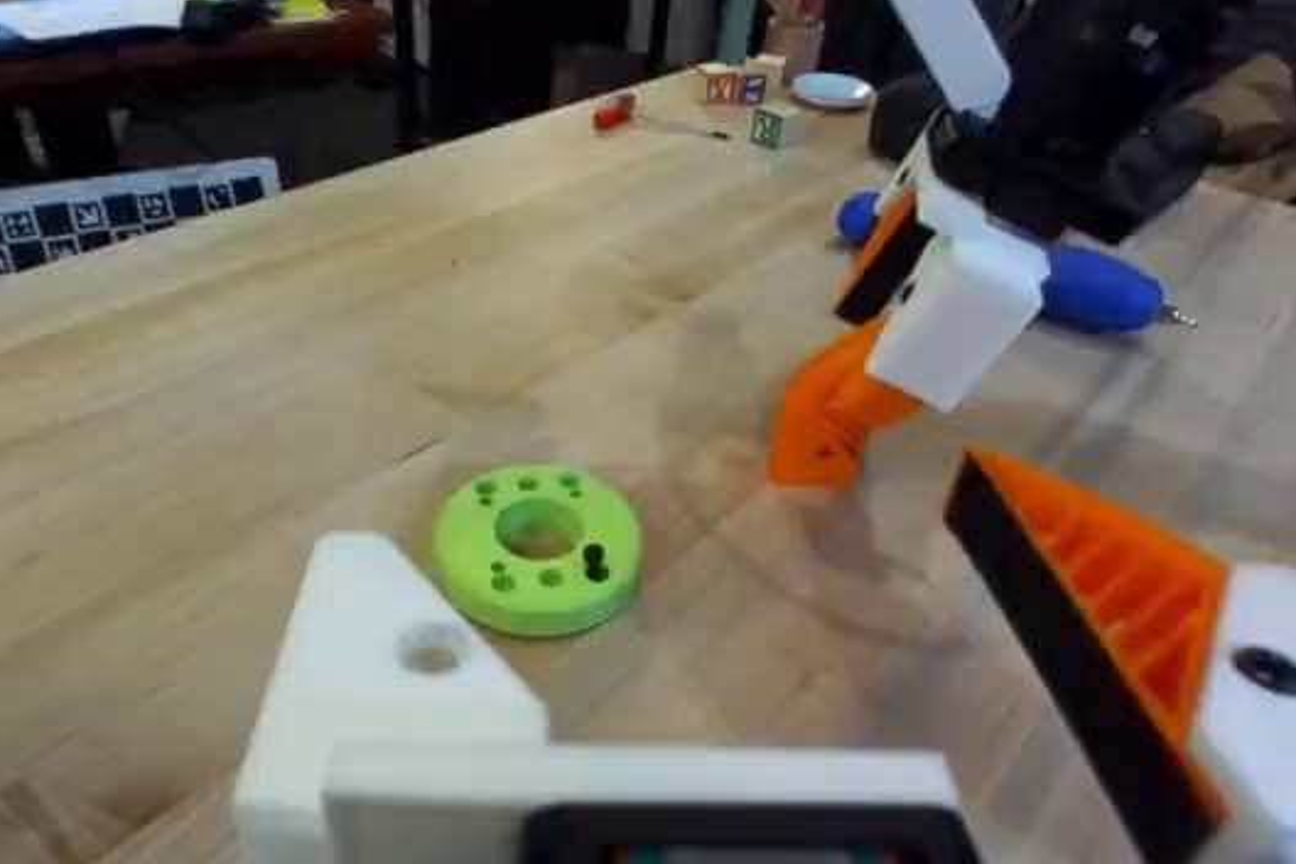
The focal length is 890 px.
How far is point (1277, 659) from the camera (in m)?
0.109
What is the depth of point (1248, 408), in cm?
50.9
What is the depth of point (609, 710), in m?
0.334
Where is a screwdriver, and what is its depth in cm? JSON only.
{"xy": [1103, 298], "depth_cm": 54.5}
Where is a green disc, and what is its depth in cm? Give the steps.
Location: (536, 528)
Edge pixels: (435, 551), (639, 551)
Apparent size = 639 - 435 = 204 px
Actual size ≈ 8.5 cm
Depth = focal length · actual size / apparent size = 890 · 8.5 / 204 = 37.1 cm
